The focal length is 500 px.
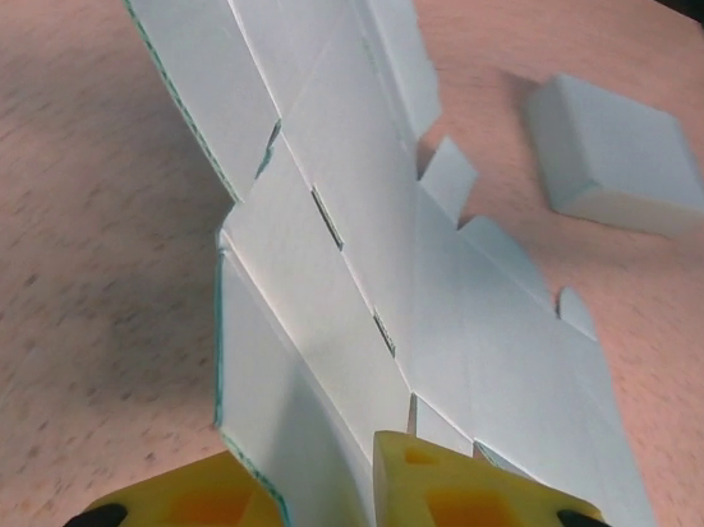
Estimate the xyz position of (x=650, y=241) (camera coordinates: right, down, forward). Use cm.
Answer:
(26.0, -1.9, 43.9)

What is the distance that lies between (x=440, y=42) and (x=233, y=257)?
1.249ft

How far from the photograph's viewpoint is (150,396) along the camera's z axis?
0.663 feet

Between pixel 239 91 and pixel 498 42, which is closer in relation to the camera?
pixel 239 91

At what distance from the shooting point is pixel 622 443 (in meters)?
0.319

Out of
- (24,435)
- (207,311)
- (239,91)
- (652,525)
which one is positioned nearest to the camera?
(239,91)

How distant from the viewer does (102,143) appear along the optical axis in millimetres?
236

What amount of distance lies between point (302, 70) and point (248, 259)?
0.080 metres

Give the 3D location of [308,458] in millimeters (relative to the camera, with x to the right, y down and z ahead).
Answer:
(-7, 31, 78)

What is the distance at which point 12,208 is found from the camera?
205 millimetres

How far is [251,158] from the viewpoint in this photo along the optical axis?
0.327 feet

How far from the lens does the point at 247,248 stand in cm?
8.8

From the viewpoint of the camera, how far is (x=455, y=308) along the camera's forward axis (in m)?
0.257

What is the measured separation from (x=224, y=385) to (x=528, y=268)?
12.29 inches

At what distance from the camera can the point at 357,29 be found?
23.6cm

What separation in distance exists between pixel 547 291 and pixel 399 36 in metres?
0.193

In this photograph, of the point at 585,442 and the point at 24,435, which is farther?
the point at 585,442

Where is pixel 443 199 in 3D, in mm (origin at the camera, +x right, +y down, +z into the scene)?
(58, -40, 318)

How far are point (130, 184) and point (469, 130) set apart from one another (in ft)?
0.817

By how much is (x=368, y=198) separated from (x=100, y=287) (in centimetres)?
12.3

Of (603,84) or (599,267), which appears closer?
(599,267)

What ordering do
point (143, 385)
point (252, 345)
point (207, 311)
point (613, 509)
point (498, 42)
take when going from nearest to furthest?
point (252, 345), point (143, 385), point (207, 311), point (613, 509), point (498, 42)

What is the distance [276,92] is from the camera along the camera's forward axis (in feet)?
0.401
